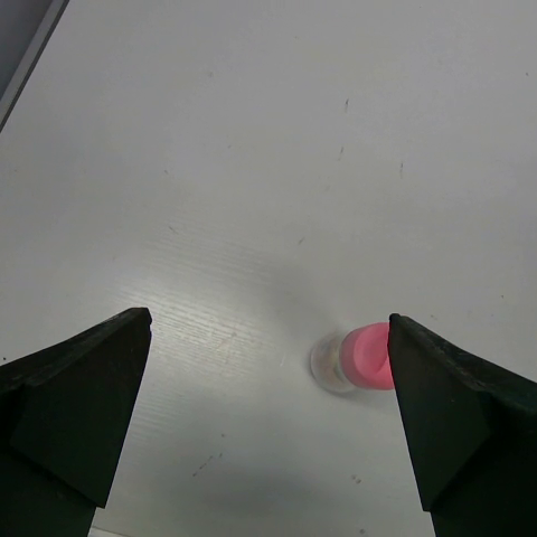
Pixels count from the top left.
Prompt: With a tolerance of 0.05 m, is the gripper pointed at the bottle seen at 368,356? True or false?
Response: false

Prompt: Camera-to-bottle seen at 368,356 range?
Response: 0.264 m

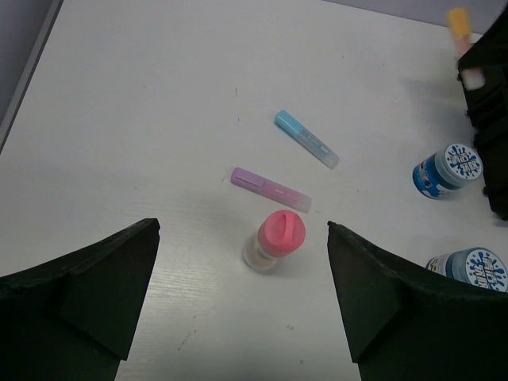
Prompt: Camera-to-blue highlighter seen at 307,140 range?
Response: 0.475 m

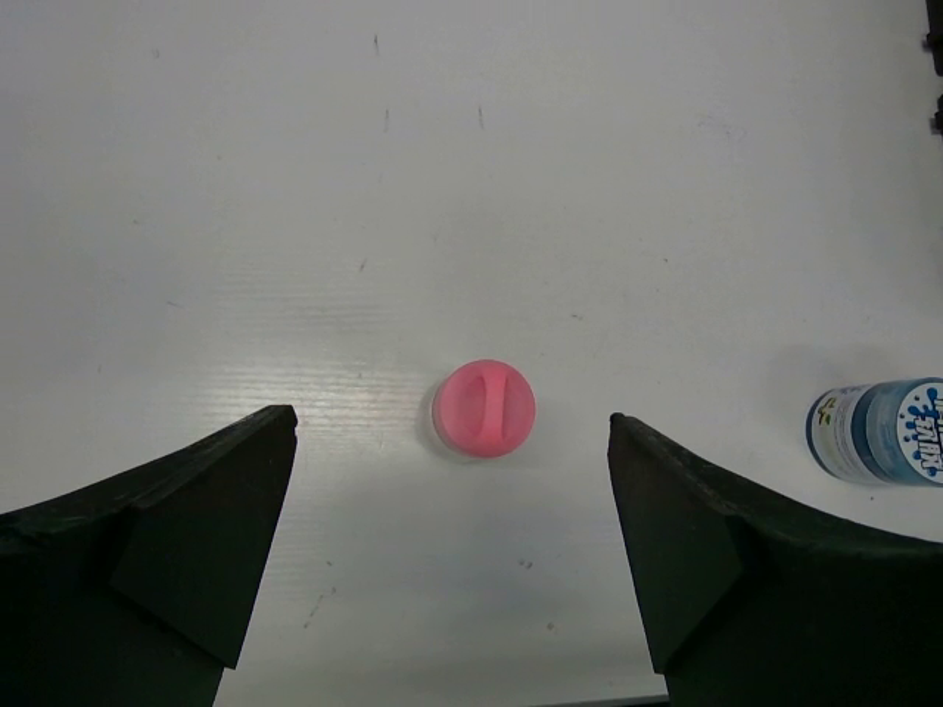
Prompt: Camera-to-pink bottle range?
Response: 0.232 m

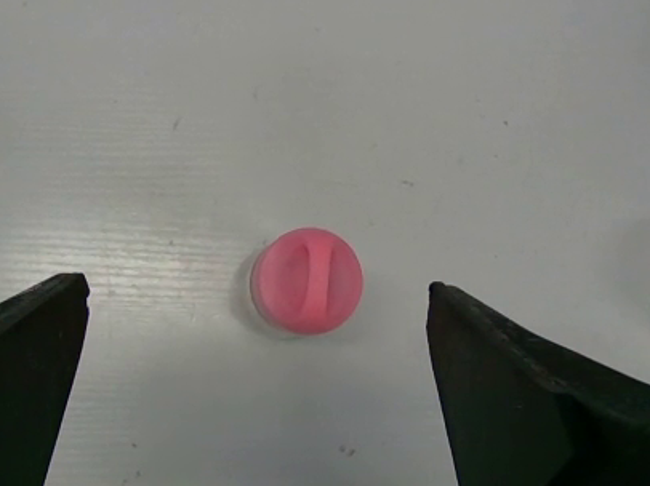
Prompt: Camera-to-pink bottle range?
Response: 0.233 m

